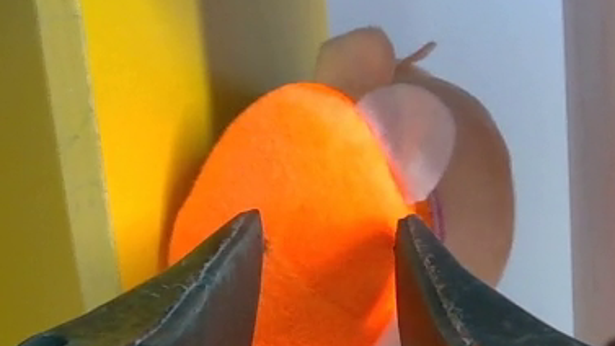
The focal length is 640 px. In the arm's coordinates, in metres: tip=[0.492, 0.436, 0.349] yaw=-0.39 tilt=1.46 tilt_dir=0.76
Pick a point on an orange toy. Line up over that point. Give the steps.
Orange toy: at (296, 157)
Going straight down, the gripper lands at: (325, 224)
Offset right in the picture ≈ 0.001 m
Offset up in the picture ≈ 0.017 m
Picture right, in the arm's axes = (cos(yaw), sin(yaw)) = (cos(-0.39), sin(-0.39)) = (0.925, -0.380)
Picture up, in the arm's axes = (-sin(yaw), cos(yaw)) = (0.380, 0.925)
Move = offset right × picture right + offset up × picture up = 0.001 × (0.925, -0.380) + 0.017 × (0.380, 0.925) = (0.007, 0.015) m
Goal = tip + move = (0.492, 0.436) + (0.007, 0.015) = (0.499, 0.451) m
Distance to move = √(0.007² + 0.015²) = 0.017 m
Lined up before the move (within 0.02 m)? 0.017 < 0.02, so yes
